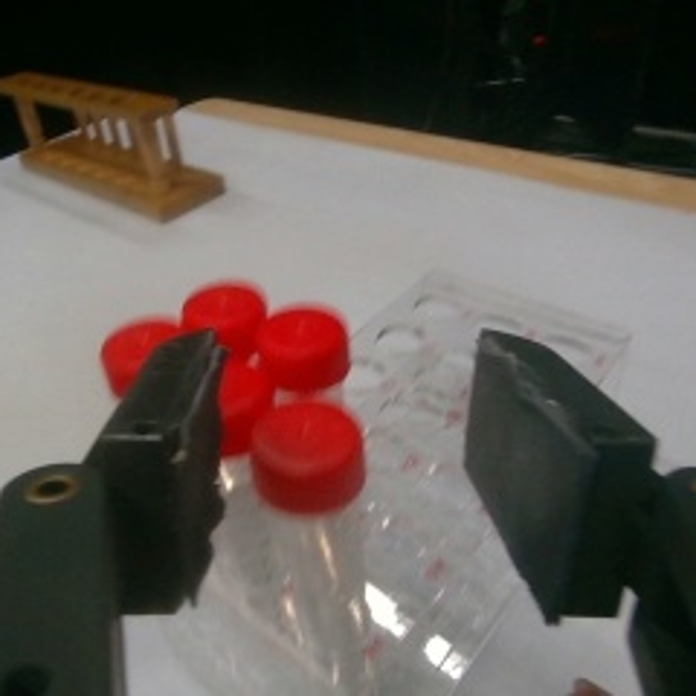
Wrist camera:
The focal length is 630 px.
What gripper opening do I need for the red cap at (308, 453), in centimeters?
roughly 2.1cm
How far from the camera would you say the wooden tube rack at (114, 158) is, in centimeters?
roughly 57.8cm
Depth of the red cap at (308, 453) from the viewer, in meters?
roughly 0.123m
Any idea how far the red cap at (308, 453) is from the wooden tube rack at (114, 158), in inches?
roughly 20.5in
